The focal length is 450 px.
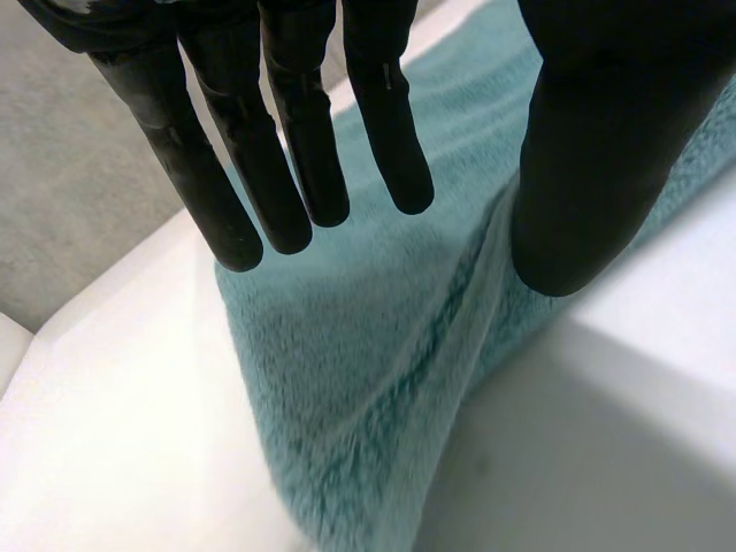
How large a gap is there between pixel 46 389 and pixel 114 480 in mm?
215

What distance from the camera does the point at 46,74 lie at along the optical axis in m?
0.518

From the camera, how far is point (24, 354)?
52.2 cm

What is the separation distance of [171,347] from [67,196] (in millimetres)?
396

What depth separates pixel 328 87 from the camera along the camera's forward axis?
652 millimetres

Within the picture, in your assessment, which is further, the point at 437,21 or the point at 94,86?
the point at 437,21

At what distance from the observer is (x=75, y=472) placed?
0.251 m

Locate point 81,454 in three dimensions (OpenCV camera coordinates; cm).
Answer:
(-16.8, 10.2, 26.1)

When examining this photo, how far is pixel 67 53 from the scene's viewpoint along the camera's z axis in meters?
0.519

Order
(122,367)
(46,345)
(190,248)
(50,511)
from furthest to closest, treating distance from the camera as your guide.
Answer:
(46,345) > (190,248) > (122,367) > (50,511)

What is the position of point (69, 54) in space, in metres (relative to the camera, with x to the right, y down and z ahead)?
(-0.348, -0.262, 0.520)

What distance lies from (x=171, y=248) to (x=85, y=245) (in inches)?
7.68

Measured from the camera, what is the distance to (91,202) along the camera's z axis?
1.896 ft

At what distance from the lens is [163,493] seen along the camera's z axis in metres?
0.193

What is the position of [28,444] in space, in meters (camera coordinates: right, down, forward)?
(-0.240, 0.116, 0.315)

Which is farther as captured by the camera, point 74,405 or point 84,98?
point 84,98

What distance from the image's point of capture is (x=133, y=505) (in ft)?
0.653

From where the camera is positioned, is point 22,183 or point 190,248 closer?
point 190,248

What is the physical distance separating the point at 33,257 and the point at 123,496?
1.634 ft

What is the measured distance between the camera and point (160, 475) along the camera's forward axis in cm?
20.4

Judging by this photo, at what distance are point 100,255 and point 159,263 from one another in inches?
7.94

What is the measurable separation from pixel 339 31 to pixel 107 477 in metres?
0.611

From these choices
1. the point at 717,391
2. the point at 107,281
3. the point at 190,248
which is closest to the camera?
the point at 717,391
